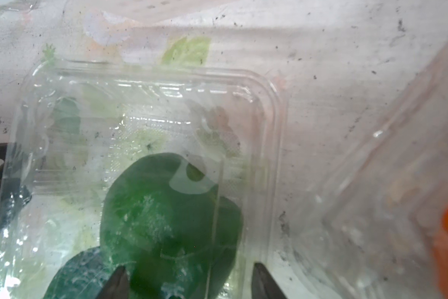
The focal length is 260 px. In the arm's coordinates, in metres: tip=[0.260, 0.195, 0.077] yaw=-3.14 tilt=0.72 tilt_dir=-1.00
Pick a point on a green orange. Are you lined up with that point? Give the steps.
Green orange: at (169, 228)
Spot straight below the gripper: (207, 259)
Error right in the image ≈ -0.015 m
Error up in the image ≈ 0.012 m
Image right, in the arm's axes = (cos(yaw), sin(yaw)) = (cos(-3.14), sin(-3.14)) = (-1.000, -0.002)
Image up, in the arm's axes = (-sin(yaw), cos(yaw)) = (0.002, -1.000)
Move = error right * image right + error up * image up = -0.015 * (-1.000, -0.002) + 0.012 * (0.002, -1.000) = (0.015, -0.012) m
Target = tip + move = (0.260, 0.195) + (0.015, -0.012) = (0.275, 0.183) m
Distance to move = sqrt(0.015^2 + (-0.012)^2) = 0.019 m
Lined up (within 0.02 m)? 0.019 < 0.02, so yes
